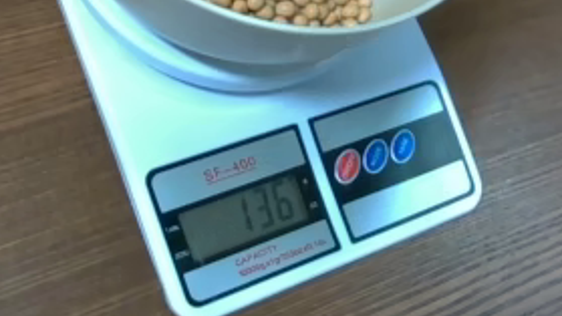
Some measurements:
Query: Is the display more than 9 millimeters in width? Write 1 for yes and 0 for no.
Result: 1
Query: So if the white scale at column 293, row 166 were to go to where the display at column 260, row 212 is, what's that move in the camera's left/right, up/down and forward/back? A rough figure will do.
Result: left by 13 millimeters, down by 19 millimeters, back by 7 millimeters
